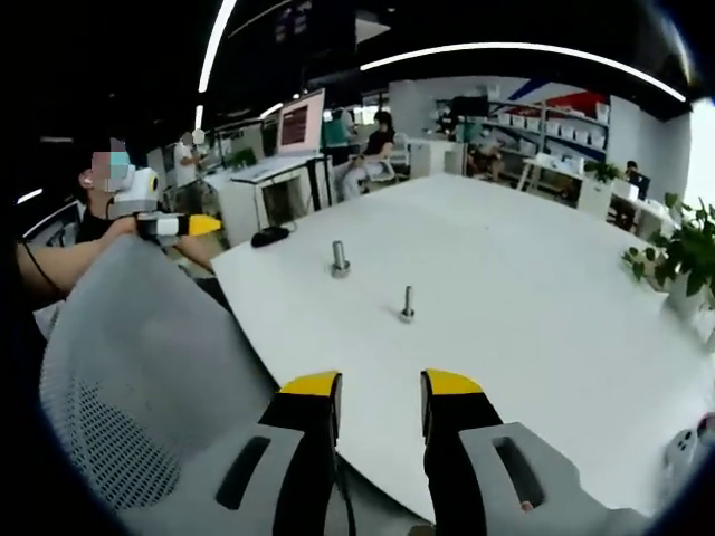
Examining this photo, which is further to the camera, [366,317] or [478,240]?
[478,240]

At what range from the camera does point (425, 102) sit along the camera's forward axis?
498.0 cm

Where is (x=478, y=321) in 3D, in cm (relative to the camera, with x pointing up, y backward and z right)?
(-7.9, -32.6, 16.6)

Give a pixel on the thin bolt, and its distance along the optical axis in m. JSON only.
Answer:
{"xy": [408, 304], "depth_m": 0.331}

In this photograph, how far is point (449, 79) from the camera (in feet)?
14.115

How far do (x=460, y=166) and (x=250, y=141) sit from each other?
413.8 cm

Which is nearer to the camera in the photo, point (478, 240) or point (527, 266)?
point (527, 266)

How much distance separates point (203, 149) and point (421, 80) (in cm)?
554.3

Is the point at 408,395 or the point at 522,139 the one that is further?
the point at 522,139

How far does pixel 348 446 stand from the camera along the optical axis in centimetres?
19.5

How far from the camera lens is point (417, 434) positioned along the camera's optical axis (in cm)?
20.1

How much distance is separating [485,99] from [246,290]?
4.507 meters

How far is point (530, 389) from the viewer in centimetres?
21.8

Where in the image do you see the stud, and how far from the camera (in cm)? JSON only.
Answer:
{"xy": [340, 259], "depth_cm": 43.9}

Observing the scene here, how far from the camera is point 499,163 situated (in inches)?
167.25

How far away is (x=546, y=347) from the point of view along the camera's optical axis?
0.859 feet

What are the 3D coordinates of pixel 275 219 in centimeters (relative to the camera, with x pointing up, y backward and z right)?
(58.7, -259.8, -111.5)

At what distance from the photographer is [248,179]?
67.0 cm

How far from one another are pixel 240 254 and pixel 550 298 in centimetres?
73.2
